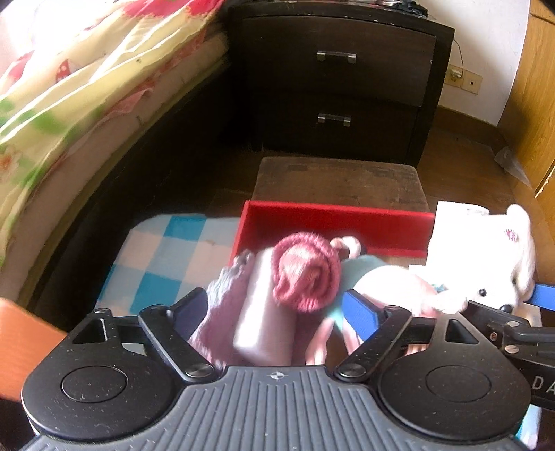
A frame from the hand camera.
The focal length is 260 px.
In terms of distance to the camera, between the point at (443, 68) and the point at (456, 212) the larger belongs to the point at (443, 68).
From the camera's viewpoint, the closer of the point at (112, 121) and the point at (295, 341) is the point at (295, 341).
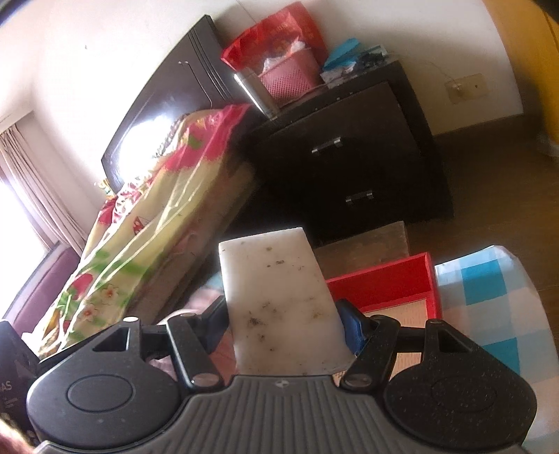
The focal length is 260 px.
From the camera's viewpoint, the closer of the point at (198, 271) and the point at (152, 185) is the point at (198, 271).
